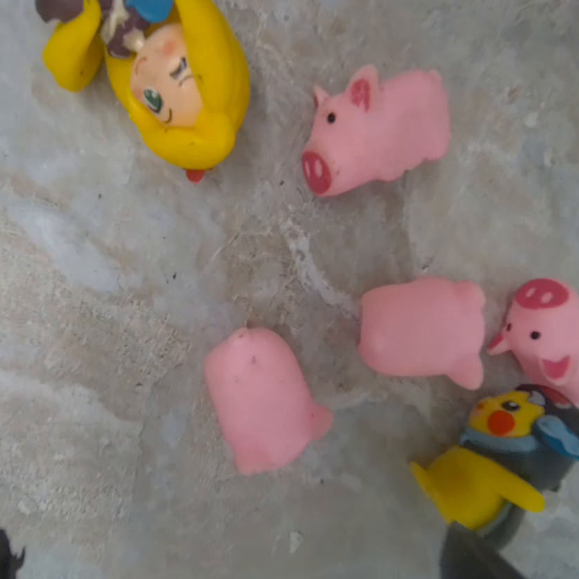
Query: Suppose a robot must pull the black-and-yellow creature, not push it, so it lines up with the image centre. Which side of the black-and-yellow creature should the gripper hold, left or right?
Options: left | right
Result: left
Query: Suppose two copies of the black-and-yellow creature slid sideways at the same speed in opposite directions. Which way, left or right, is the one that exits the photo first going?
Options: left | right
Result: right
